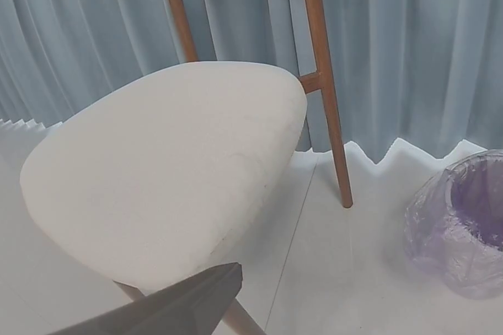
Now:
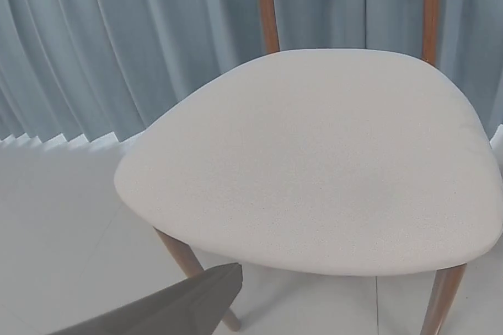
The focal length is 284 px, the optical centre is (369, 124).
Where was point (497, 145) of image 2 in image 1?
[455, 164]
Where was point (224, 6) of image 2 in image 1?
[171, 16]
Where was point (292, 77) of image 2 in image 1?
[163, 91]
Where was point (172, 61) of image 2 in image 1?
[138, 64]
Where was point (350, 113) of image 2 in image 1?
[166, 131]
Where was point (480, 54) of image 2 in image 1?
[427, 63]
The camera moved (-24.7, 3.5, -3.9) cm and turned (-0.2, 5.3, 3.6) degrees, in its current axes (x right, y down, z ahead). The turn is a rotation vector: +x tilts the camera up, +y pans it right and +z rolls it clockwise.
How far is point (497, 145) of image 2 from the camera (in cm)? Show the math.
Match in image 1: (455, 164)
Lens distortion: too large to triangulate
Estimated depth ≈ 93.8 cm
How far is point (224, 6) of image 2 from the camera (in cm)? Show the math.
Match in image 1: (171, 16)
Lens distortion: too large to triangulate
Estimated depth ≈ 62.2 cm
